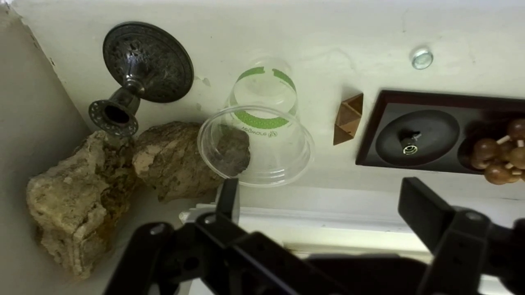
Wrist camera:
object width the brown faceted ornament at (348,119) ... 24 mm
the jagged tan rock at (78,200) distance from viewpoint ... 311 mm
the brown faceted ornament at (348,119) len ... 58 mm
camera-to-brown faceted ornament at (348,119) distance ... 324 mm
